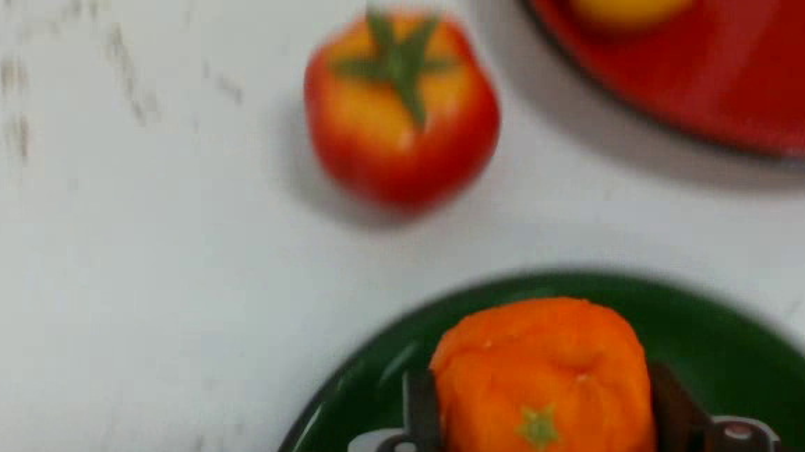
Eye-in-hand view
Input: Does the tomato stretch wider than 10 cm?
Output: No
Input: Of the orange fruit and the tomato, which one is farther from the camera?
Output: tomato
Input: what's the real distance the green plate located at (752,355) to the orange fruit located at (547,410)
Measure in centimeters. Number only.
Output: 14.2
